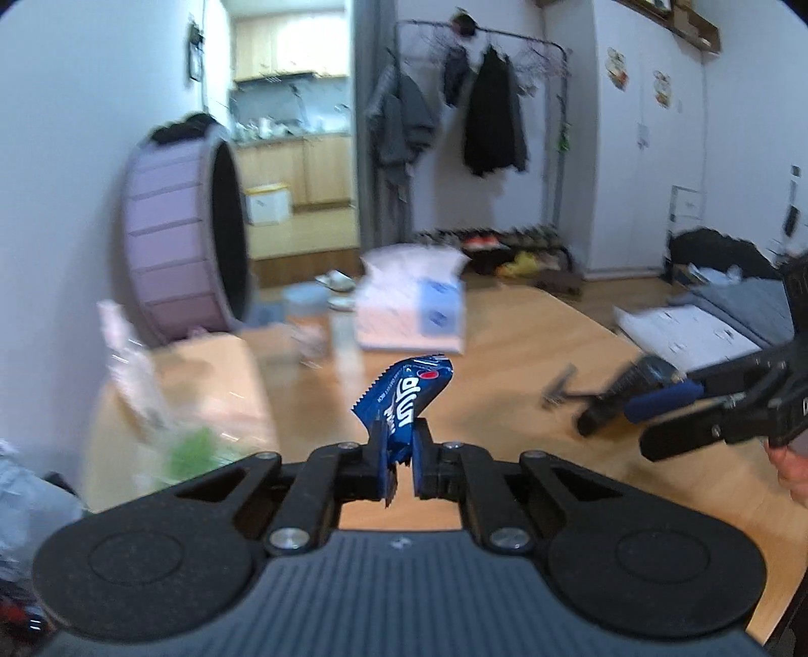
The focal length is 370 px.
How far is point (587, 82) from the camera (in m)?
1.514
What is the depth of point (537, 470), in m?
0.082
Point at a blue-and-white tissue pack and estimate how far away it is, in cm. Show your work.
Position in the image: (410, 293)
Edge pixels: (355, 295), (464, 299)
Apparent size = √((464 − 355)² + (299 − 295)²) = 109 px
True size ≈ 11.8 cm
Distance = focal length × true size ÷ apparent size = 370 × 11.8 ÷ 109 = 40.1 cm
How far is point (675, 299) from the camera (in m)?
0.769
